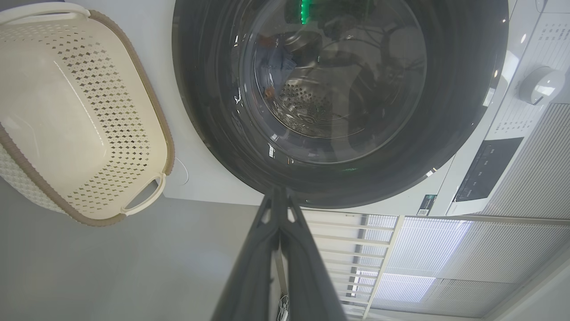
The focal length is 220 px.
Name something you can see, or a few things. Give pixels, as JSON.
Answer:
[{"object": "control knob", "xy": [541, 85]}]

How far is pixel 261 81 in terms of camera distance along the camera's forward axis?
0.37m
